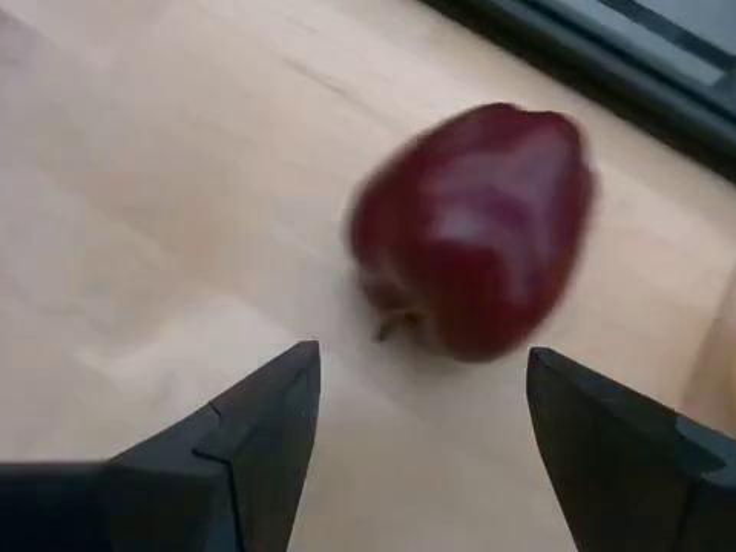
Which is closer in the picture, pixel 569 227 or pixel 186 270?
pixel 569 227

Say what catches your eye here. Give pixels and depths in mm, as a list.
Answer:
- dark red apple (474, 230): 129 mm

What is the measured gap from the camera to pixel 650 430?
0.07 metres

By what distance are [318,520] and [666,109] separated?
0.682ft

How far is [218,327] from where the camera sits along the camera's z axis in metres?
0.18

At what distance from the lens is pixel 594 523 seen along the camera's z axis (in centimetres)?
7.8

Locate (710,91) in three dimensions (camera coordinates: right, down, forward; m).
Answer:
(0.142, -0.077, 0.200)

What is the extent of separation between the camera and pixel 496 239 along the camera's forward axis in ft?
0.42

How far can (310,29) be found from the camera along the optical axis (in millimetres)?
222

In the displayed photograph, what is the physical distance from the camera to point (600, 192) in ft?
0.68

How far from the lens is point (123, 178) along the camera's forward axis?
0.647 feet

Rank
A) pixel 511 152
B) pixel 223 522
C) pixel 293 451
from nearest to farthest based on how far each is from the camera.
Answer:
pixel 223 522 < pixel 293 451 < pixel 511 152

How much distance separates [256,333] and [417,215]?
0.270ft

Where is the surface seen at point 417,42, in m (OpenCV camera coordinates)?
(0.023, -0.105, 0.224)

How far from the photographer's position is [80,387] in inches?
6.83

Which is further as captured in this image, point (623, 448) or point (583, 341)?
point (583, 341)

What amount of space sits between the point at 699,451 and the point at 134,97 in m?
0.22

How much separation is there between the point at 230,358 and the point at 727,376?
187mm
